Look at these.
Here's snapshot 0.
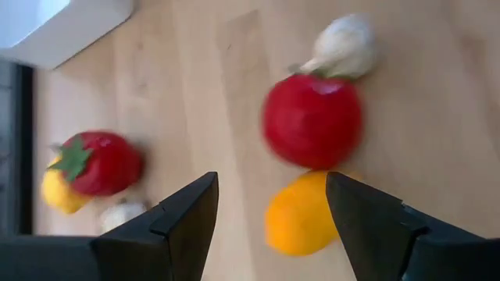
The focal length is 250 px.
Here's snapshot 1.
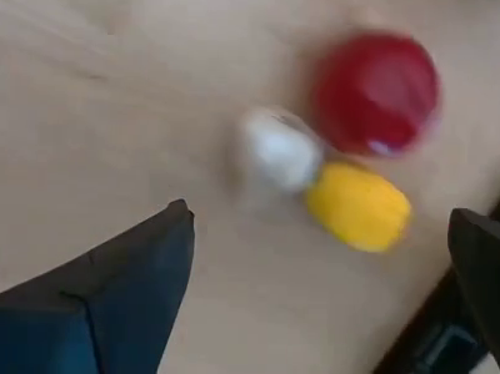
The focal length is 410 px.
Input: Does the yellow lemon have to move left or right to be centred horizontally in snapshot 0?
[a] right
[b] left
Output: a
